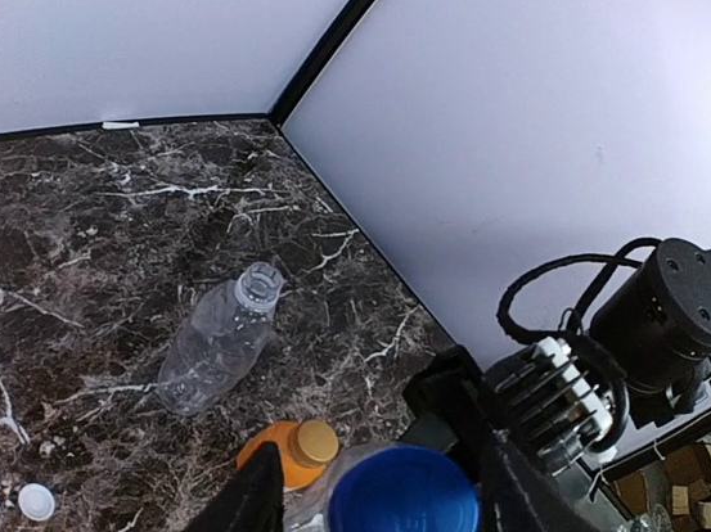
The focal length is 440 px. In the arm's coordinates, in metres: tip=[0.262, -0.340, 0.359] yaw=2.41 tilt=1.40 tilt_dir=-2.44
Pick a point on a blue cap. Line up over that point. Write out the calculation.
Blue cap: at (408, 487)
Where the gripper would land: (384, 459)
Gap right in the image ≈ -0.001 m
Gap up in the image ≈ -0.011 m
Image right, in the arm's axes = (cos(yaw), sin(yaw)) = (cos(2.41), sin(2.41)) = (-0.744, 0.668)
Image up, in the arm's axes = (-sin(yaw), cos(yaw)) = (-0.668, -0.744)
Move = gap right × image right + gap up × image up = -0.001 × (-0.744, 0.668) + (-0.011) × (-0.668, -0.744) = (0.008, 0.008) m
Target = tip + move = (0.262, -0.340) + (0.008, 0.008) = (0.270, -0.332) m
Distance to move = √(0.008² + 0.008²) = 0.011 m
Lined up before moving (within 0.02 m)? 0.011 < 0.02, so yes
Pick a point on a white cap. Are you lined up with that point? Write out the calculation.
White cap: at (37, 503)
Where the gripper would land: (384, 459)
Gap right in the image ≈ -0.091 m
Gap up in the image ≈ 0.012 m, after correcting for the viewing angle (in raw pixels, the point is below the landing spot)
Image right, in the arm's axes = (cos(yaw), sin(yaw)) = (cos(2.41), sin(2.41)) = (-0.744, 0.668)
Image up, in the arm's axes = (-sin(yaw), cos(yaw)) = (-0.668, -0.744)
Move = gap right × image right + gap up × image up = -0.091 × (-0.744, 0.668) + 0.012 × (-0.668, -0.744) = (0.060, -0.070) m
Target = tip + move = (0.262, -0.340) + (0.060, -0.070) = (0.322, -0.410) m
Distance to move = √(0.060² + (-0.070)²) = 0.092 m
Lined up (within 0.02 m)? 0.092 ≥ 0.02, so no
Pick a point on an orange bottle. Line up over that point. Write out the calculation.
Orange bottle: at (309, 445)
Where the gripper would land: (384, 459)
Gap right in the image ≈ 0.095 m, after correcting for the viewing angle (in raw pixels, the point is left of the landing spot)
Gap up in the image ≈ 0.113 m
Image right, in the arm's axes = (cos(yaw), sin(yaw)) = (cos(2.41), sin(2.41)) = (-0.744, 0.668)
Image up, in the arm's axes = (-sin(yaw), cos(yaw)) = (-0.668, -0.744)
Move = gap right × image right + gap up × image up = 0.095 × (-0.744, 0.668) + 0.113 × (-0.668, -0.744) = (-0.146, -0.021) m
Target = tip + move = (0.262, -0.340) + (-0.146, -0.021) = (0.116, -0.361) m
Distance to move = √((-0.146)² + (-0.021)²) = 0.148 m
Lined up before moving (within 0.02 m)? 0.148 ≥ 0.02, so no
